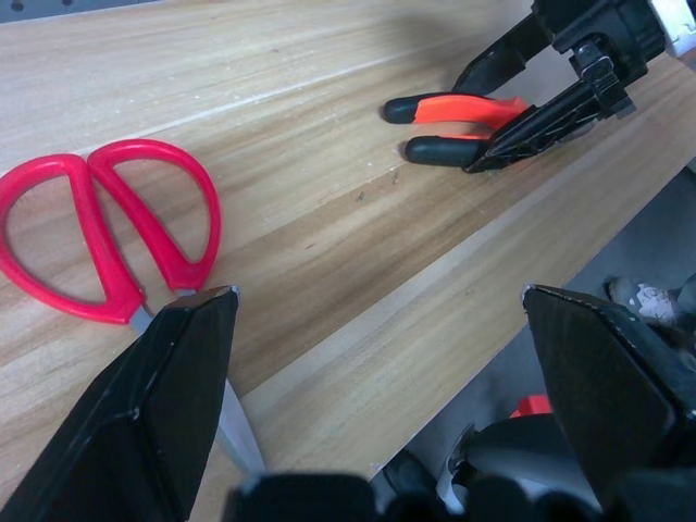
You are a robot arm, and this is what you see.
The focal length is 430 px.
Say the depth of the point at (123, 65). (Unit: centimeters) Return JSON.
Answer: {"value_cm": 23.0}
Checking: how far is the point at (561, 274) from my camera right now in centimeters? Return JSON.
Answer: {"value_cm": 24.8}
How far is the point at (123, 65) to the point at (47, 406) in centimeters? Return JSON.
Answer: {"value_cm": 17.7}
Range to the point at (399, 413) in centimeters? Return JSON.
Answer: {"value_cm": 18.3}
